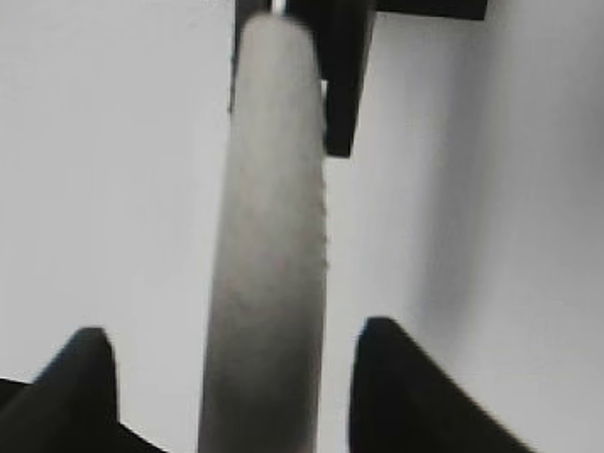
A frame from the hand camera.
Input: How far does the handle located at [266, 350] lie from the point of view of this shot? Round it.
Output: approximately 0.12 metres
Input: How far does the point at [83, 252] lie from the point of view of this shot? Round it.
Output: approximately 0.29 metres
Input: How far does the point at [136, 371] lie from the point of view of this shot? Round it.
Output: approximately 0.31 metres
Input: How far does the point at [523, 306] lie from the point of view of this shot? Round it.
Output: approximately 0.28 metres
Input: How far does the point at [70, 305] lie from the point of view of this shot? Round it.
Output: approximately 0.30 metres
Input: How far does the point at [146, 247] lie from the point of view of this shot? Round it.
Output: approximately 0.29 metres
